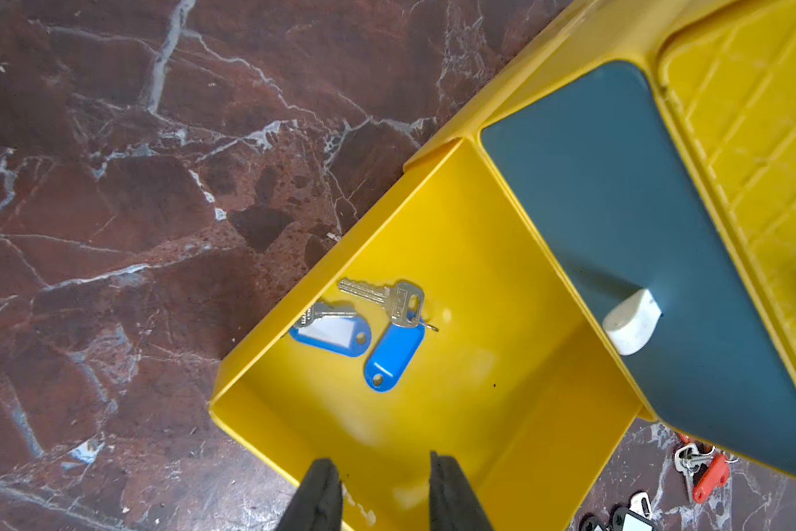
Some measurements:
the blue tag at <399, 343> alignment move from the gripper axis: right by 1 centimetre, down by 6 centimetres
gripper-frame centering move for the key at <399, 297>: right by 1 centimetre and down by 4 centimetres
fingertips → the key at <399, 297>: 14 centimetres
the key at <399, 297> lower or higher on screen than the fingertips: higher
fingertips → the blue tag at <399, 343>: 14 centimetres
